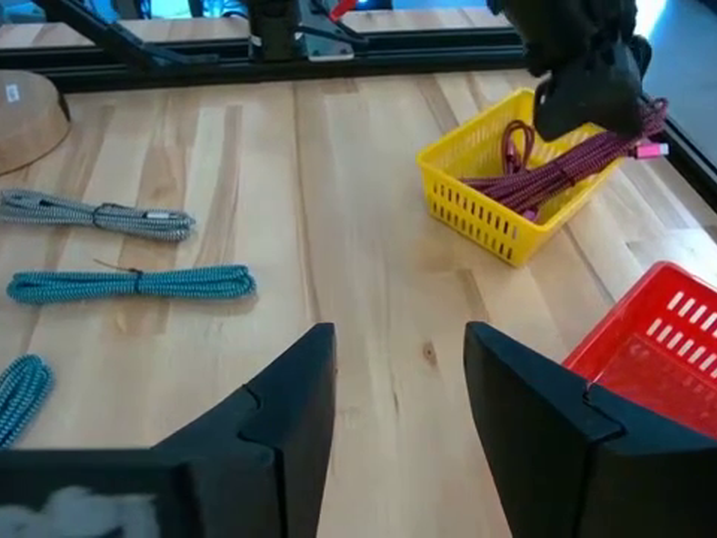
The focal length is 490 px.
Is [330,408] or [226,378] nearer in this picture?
[330,408]

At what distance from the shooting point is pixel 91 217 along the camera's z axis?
380 mm

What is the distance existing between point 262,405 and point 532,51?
0.963 feet

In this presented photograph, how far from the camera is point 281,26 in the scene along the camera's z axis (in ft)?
1.679

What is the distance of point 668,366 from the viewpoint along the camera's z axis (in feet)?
0.993

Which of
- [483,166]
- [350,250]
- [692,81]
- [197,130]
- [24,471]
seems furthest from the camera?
[692,81]

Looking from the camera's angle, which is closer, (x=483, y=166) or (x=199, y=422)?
(x=199, y=422)

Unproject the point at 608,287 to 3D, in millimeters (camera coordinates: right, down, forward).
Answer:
(182, 13, 350)

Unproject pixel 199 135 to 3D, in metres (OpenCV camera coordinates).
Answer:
(-0.154, -0.130, 0.471)

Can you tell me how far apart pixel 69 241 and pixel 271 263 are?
0.523ft

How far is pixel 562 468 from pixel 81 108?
568mm

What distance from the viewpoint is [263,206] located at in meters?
0.404

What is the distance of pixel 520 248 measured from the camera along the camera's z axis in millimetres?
340

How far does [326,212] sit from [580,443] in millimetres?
348

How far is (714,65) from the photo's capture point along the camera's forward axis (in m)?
2.330

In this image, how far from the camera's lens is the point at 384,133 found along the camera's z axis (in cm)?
47.5

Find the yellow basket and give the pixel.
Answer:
[519, 209]

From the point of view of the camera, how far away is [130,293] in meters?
0.342
